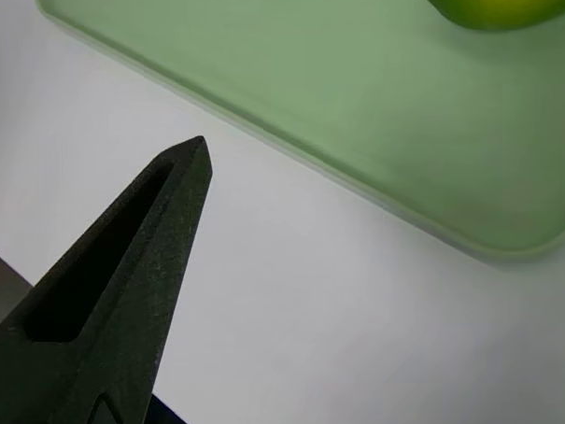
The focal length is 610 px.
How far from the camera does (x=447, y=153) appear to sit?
0.27 meters

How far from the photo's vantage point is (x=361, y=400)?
273mm

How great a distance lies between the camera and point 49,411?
70 mm

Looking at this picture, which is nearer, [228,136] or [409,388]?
[409,388]

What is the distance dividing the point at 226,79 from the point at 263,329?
0.14 meters

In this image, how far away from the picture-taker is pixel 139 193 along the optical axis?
10.4 cm

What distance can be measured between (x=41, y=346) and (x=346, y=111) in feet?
0.79

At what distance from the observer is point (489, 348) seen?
249mm

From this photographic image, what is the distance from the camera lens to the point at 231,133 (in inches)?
13.27

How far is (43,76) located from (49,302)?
36.8cm

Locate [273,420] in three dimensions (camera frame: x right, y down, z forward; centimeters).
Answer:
(-0.3, 9.8, 29.4)

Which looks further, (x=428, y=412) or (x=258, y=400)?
(x=258, y=400)

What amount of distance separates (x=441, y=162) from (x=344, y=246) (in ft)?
0.20

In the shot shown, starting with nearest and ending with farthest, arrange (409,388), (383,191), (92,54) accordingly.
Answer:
(409,388) → (383,191) → (92,54)

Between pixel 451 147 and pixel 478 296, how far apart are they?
6.9 cm

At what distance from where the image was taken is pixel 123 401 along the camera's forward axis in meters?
0.09

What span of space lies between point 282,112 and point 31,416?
10.34 inches

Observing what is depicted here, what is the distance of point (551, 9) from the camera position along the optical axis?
23.0cm

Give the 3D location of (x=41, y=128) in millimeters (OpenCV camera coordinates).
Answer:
(-149, -53, 410)

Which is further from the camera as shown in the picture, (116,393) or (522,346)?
(522,346)

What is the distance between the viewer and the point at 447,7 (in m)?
0.24

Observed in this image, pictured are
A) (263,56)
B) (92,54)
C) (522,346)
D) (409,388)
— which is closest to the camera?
(522,346)

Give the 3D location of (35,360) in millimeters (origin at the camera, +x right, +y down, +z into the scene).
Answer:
(-28, 17, 77)
